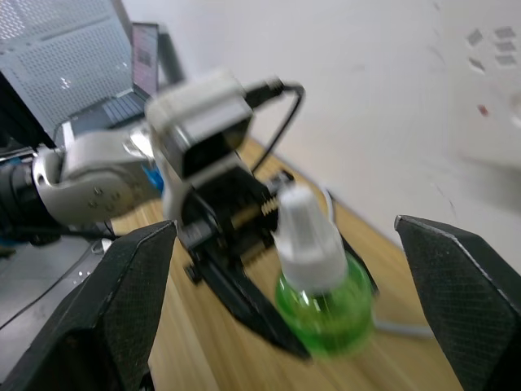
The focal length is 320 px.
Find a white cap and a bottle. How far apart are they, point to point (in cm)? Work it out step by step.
White cap: at (308, 240), depth: about 12.8 cm
Bottle: at (322, 293), depth: about 14.3 cm
Difference across the image: about 2.8 cm
Depth difference = 14.3 - 12.8 = 1.5 cm
Total distance = sqrt(difference across the image^2 + depth difference^2) = sqrt(2.8^2 + 1.5^2) = 3.2 cm
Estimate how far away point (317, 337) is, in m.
0.14
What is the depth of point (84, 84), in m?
1.10
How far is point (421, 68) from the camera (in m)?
0.22
